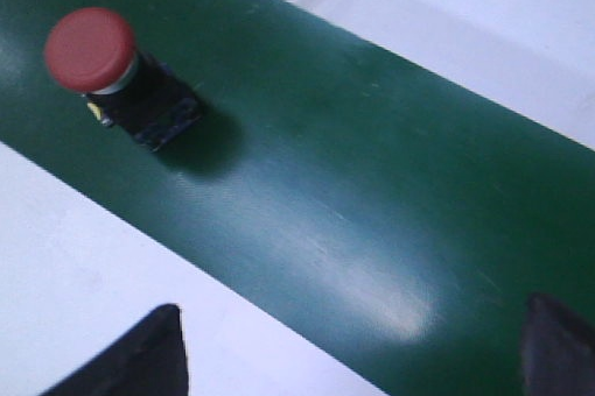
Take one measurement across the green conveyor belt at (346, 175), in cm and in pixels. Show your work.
Real span ≈ 14.4 cm
Edges: (277, 317), (403, 60)
Span in pixels = √((403 - 277)² + (317 - 60)²) = 286 px
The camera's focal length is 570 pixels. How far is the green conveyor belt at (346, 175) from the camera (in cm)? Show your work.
Depth = focal length · real span / span in pixels = 570 · 14.4 / 286 = 28.7 cm
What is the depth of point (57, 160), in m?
0.305
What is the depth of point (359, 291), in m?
0.271
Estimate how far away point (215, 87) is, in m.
0.306
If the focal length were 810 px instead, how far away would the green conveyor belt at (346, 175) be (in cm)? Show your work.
Depth = focal length · real span / span in pixels = 810 · 14.4 / 286 = 40.8 cm
